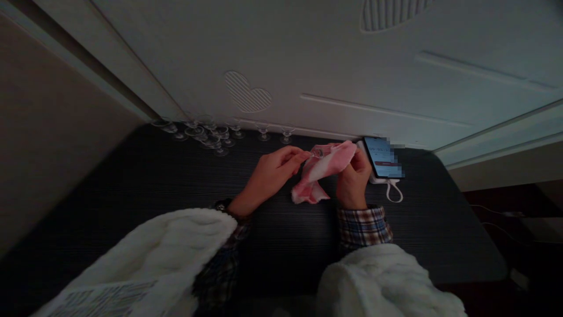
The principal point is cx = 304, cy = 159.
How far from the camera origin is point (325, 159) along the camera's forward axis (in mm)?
212

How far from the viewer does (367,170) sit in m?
0.22

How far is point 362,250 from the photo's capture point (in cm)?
19.2

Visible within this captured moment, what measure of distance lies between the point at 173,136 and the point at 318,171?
33.4 centimetres

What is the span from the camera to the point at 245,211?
17.8cm

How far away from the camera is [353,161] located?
0.23 m

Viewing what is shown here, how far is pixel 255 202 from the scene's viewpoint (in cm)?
18.3

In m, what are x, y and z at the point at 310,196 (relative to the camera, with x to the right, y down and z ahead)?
(0.011, 0.089, 0.252)

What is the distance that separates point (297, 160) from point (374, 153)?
0.23 meters

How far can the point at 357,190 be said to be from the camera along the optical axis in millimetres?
212

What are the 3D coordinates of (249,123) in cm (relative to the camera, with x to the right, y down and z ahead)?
(-11.9, -10.2, 29.9)

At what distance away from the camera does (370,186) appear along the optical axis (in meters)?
0.33

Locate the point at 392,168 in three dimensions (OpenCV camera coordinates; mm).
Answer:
(195, 27, 311)

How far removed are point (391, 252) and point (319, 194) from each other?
138 mm

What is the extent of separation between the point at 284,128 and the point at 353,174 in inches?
7.57

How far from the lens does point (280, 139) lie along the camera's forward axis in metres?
0.36

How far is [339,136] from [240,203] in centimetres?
28.3

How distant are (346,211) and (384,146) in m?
0.24
